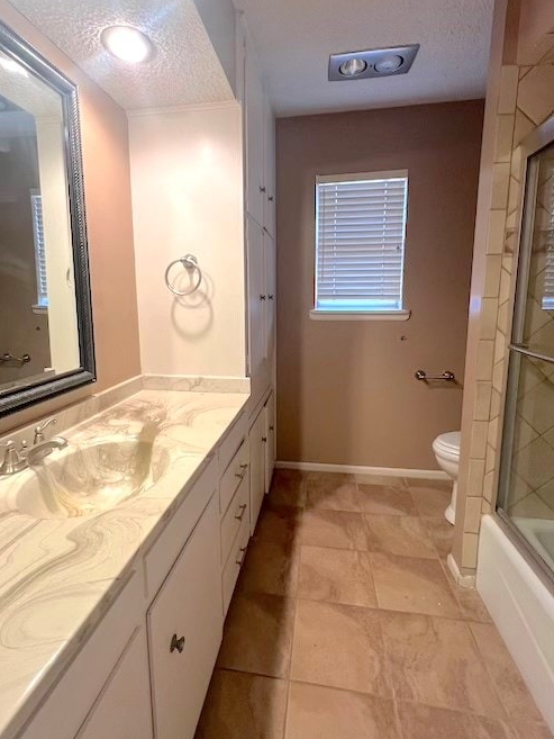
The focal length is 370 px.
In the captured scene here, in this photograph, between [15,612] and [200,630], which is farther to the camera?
[200,630]

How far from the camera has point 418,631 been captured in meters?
1.52

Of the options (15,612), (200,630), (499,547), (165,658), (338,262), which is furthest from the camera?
(338,262)

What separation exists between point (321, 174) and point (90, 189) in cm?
151

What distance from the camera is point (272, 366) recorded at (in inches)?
97.0

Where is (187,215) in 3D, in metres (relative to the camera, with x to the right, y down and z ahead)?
(-0.40, -0.69, 1.59)

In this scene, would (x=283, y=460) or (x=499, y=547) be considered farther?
(x=283, y=460)

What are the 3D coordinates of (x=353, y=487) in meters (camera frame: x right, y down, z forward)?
(0.50, 0.77, 2.53)

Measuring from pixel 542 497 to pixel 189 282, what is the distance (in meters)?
1.77

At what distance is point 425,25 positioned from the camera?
151 cm

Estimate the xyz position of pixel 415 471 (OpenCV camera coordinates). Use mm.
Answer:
(947, 693, 2647)

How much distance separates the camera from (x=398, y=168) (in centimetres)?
224

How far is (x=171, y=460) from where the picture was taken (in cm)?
102

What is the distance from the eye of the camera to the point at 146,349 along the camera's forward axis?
1.74 metres

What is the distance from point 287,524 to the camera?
84.2 inches

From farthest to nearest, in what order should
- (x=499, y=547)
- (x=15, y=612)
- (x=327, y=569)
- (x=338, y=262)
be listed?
(x=338, y=262), (x=327, y=569), (x=499, y=547), (x=15, y=612)

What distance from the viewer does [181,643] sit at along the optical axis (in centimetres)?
96

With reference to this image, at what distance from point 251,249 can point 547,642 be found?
174 centimetres

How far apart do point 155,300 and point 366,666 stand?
1.65m

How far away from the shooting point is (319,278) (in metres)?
2.49

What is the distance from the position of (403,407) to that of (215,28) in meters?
2.23

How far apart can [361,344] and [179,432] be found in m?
1.61

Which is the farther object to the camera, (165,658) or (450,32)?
(450,32)
